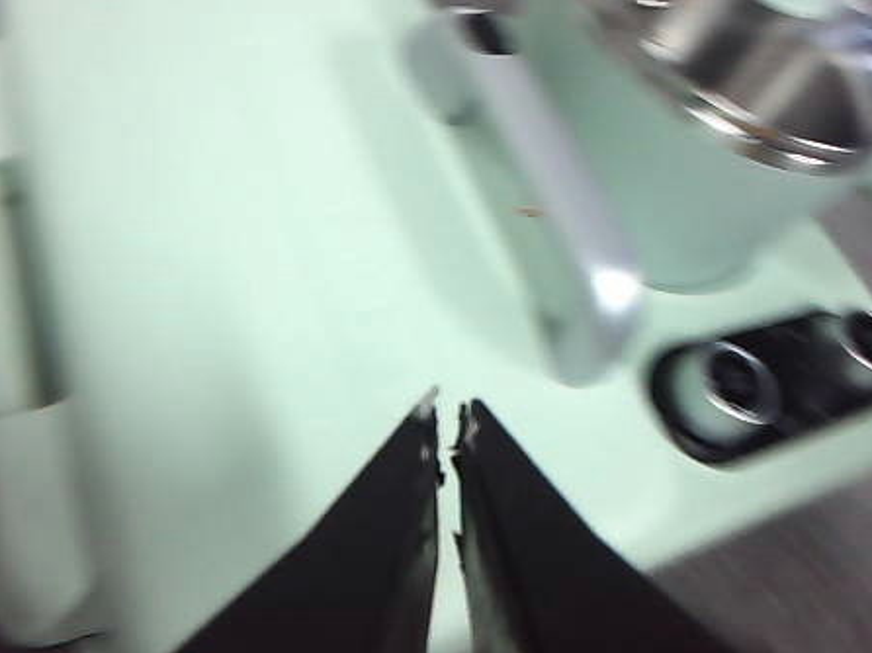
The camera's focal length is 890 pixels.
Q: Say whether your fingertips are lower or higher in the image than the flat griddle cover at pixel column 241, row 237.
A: lower
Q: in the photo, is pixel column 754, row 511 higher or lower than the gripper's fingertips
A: lower
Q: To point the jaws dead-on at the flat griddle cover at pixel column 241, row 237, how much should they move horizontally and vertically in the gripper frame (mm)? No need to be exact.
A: 63 millimetres to the left; 27 millimetres down
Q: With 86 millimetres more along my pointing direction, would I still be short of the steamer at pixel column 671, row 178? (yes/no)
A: yes
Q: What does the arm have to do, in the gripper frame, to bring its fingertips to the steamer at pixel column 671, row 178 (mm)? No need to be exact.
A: 79 millimetres to the right; 28 millimetres down; 200 millimetres forward
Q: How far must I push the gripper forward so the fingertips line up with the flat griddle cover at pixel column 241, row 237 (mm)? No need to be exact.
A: 140 millimetres
